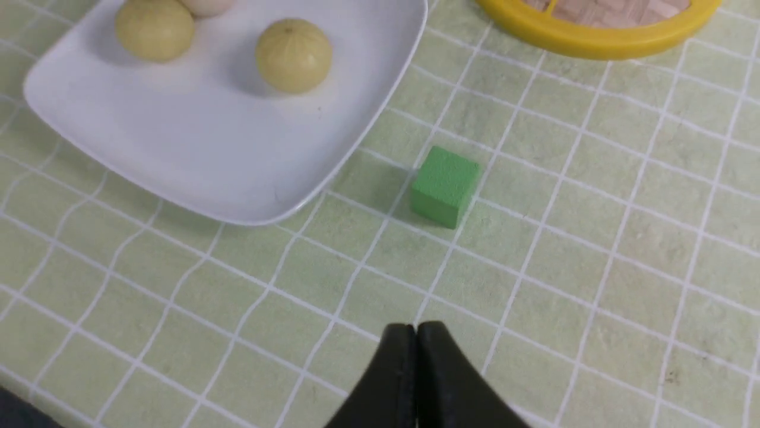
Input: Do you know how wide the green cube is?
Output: Close to 1.4 inches.
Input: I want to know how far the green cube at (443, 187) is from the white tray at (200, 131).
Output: That's roughly 7.4 inches.
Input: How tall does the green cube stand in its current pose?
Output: Its top is 1.4 inches up.
